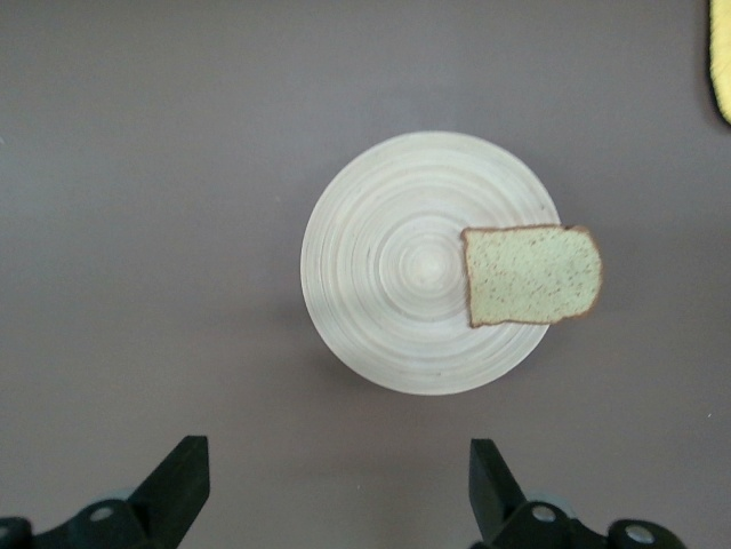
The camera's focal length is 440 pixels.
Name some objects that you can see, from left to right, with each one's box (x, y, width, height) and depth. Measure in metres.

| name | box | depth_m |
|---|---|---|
| white round plate | [300, 132, 260, 263] | 0.528 |
| bread slice | [461, 225, 141, 102] | 0.479 |

